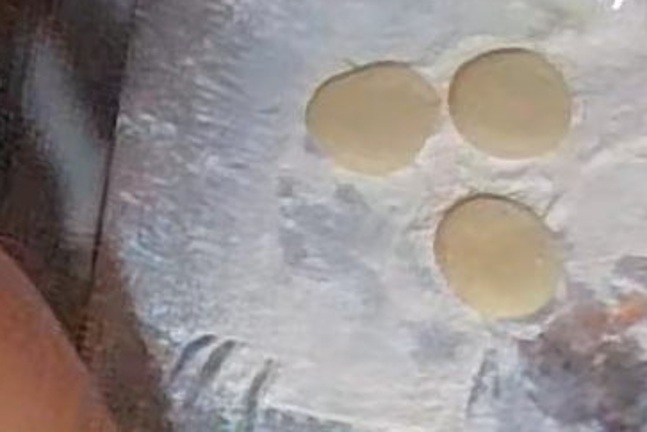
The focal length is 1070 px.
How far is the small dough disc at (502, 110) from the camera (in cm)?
57.5
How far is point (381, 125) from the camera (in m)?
0.567
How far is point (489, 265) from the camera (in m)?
0.535
